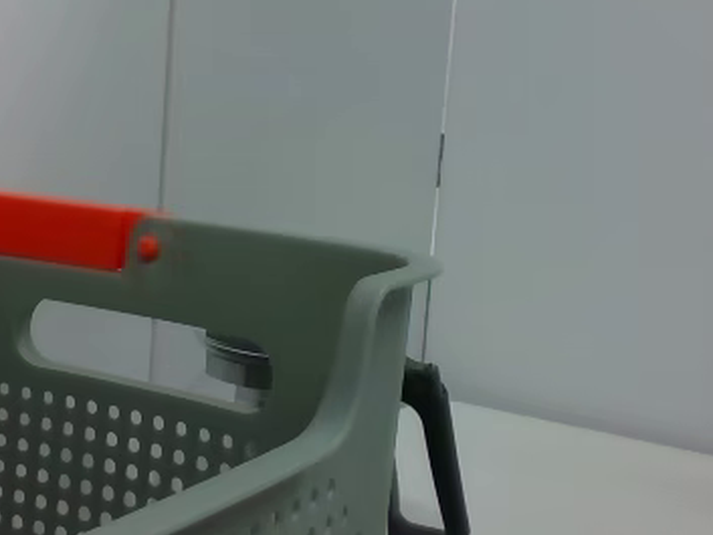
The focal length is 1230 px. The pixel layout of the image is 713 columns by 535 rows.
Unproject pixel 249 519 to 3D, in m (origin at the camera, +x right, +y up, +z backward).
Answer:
(-0.024, -0.057, -0.276)

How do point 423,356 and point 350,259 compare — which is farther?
point 423,356

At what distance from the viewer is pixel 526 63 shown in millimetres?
952

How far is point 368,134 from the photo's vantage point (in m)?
0.866

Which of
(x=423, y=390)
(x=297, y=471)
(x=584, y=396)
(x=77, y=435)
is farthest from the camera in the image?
(x=584, y=396)

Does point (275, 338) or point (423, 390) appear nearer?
point (275, 338)

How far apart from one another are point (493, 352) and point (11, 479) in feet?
1.889

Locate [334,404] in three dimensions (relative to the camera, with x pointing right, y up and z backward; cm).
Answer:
(-0.6, -3.4, -30.6)

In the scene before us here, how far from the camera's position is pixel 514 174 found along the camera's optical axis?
3.168ft

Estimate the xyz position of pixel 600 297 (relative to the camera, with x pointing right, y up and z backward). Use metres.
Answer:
(0.181, -0.022, -0.945)

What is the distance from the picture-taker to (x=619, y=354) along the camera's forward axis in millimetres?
943

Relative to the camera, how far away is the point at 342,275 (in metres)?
0.391

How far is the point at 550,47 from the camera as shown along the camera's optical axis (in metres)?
0.943

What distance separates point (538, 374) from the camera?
0.972 meters

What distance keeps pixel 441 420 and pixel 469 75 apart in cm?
43.5

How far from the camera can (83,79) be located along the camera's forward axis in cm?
59.4

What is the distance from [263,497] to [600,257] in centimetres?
69.4

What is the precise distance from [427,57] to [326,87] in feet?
0.517

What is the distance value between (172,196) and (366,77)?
0.759 feet

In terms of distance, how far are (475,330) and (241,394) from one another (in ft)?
1.347

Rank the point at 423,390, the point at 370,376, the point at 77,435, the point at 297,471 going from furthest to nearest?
the point at 423,390 → the point at 77,435 → the point at 370,376 → the point at 297,471

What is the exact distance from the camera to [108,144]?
617 mm
